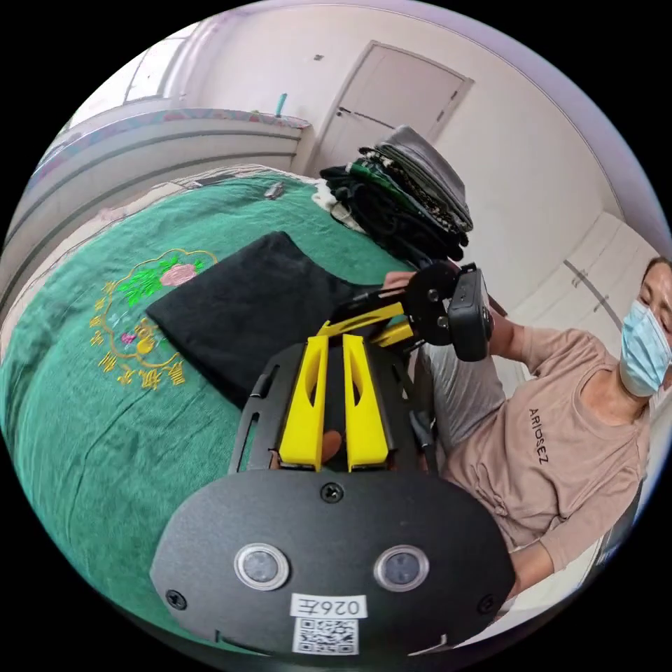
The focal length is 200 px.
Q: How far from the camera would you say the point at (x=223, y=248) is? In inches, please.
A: 13.0
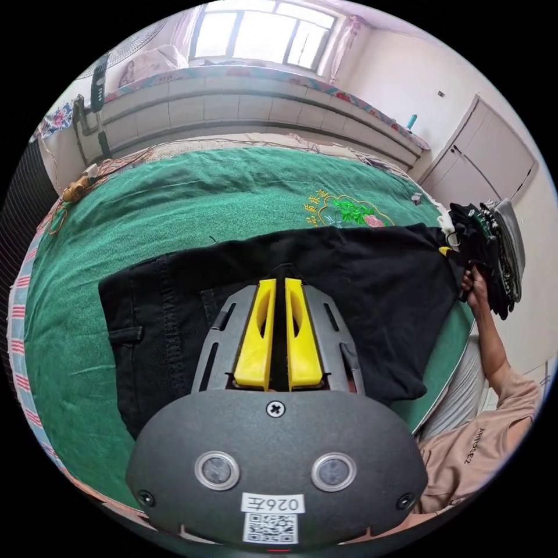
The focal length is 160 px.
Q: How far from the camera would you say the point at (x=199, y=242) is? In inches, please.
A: 8.7
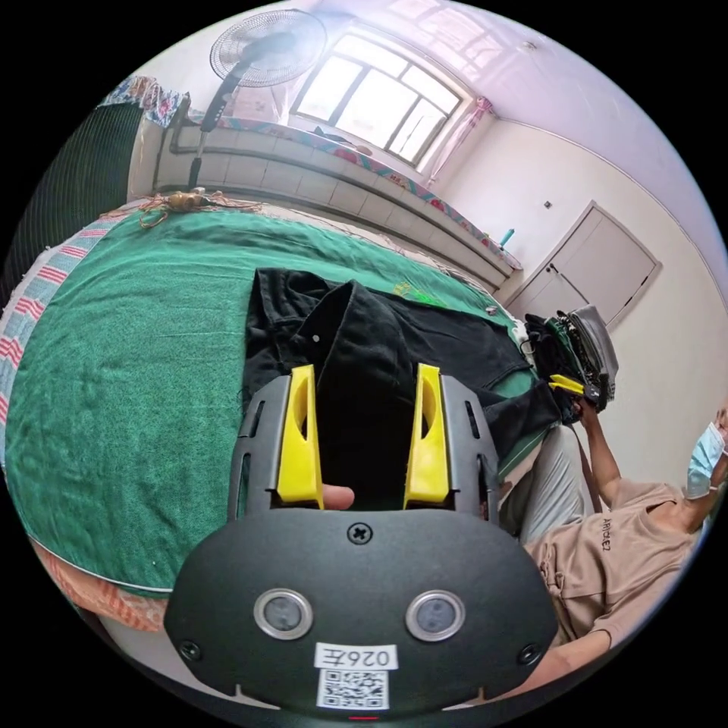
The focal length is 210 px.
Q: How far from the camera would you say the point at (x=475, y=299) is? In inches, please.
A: 34.2
